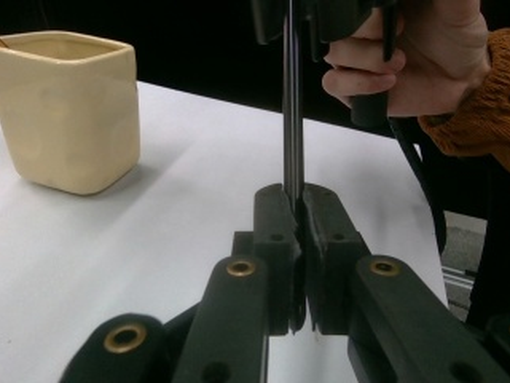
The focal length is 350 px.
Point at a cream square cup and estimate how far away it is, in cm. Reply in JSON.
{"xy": [61, 75], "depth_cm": 22.4}
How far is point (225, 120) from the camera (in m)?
0.461
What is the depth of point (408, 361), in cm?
5.0
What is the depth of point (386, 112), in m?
0.243
